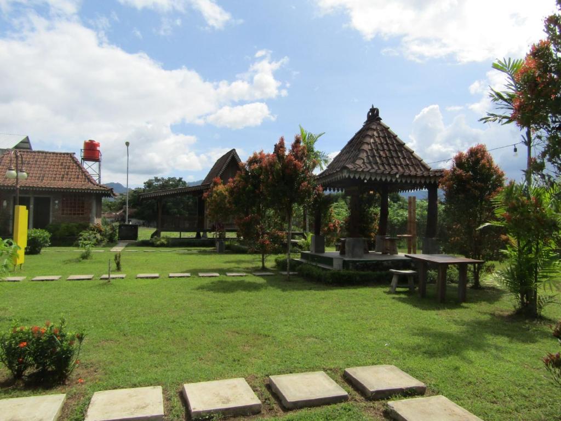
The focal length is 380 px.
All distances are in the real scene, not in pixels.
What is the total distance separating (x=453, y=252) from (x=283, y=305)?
5.17 m

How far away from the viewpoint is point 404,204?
3494 cm

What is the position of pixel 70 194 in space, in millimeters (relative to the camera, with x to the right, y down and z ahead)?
(-12152, -937, 22312)

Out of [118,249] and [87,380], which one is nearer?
[87,380]

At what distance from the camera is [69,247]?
2008 centimetres

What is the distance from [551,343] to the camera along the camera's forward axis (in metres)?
5.37

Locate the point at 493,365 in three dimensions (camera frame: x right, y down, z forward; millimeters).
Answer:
(2455, 1785, 4438)

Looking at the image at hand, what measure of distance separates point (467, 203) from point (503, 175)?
3.79 feet

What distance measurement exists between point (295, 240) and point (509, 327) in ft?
47.9

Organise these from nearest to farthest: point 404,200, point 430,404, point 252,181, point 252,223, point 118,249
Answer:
point 430,404
point 252,223
point 252,181
point 118,249
point 404,200

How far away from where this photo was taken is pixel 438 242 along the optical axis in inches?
438

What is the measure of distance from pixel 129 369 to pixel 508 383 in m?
3.98

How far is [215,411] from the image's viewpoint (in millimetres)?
3201

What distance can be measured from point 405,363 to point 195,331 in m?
2.93

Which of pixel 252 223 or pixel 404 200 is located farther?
pixel 404 200

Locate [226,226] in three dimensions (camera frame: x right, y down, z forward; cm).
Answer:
(-363, 109, 2588)

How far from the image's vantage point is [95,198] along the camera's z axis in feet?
74.9

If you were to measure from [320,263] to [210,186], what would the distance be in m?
14.5

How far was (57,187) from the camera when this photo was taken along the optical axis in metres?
21.4

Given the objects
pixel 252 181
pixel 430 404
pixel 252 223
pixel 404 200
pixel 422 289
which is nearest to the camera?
pixel 430 404

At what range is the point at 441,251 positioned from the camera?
11.4 metres

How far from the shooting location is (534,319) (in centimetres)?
666

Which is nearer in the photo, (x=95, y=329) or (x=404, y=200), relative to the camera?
(x=95, y=329)
